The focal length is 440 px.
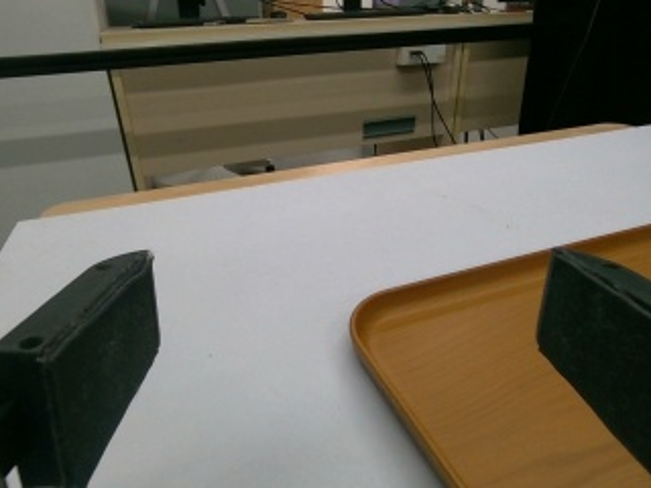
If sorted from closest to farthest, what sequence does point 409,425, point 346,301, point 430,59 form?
1. point 409,425
2. point 346,301
3. point 430,59

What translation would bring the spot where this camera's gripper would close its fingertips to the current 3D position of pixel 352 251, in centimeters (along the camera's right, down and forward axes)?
(1.6, -0.2, 19.4)

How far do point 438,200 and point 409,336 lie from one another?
192 millimetres

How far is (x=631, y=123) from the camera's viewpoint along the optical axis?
1.290 metres

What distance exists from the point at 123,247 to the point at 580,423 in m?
0.294

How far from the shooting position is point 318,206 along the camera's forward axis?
380mm

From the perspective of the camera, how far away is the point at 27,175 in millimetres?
1176

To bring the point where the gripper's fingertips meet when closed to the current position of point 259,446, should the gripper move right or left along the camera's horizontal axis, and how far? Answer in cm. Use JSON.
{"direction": "left", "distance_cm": 2.9}

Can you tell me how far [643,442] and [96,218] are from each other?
38.3 centimetres

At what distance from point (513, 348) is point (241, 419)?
130 millimetres

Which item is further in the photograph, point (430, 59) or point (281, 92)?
point (430, 59)

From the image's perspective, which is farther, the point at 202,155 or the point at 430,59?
the point at 430,59

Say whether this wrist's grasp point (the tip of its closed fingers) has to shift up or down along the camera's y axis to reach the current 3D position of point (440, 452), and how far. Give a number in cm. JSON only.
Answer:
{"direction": "down", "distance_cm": 6.5}

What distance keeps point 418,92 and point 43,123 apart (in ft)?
3.820

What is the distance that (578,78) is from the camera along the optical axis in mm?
1336

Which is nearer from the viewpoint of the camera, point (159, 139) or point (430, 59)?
point (159, 139)

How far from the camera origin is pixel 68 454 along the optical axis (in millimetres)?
60

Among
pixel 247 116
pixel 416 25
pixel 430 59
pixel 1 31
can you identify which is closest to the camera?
pixel 1 31

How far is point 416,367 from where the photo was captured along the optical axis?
20.4 centimetres

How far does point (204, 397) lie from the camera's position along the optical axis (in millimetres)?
191

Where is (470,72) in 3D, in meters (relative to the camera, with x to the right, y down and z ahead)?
(0.504, -0.598, 1.560)

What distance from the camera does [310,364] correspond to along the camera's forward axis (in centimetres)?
20.8

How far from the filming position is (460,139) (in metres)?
1.671

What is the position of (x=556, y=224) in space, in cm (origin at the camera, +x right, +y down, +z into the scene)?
(17.1, -1.4, 33.8)

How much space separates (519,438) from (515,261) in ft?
0.398

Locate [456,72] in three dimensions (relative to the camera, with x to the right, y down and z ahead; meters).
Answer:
(0.450, -0.593, 1.544)

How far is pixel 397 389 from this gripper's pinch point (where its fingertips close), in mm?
99
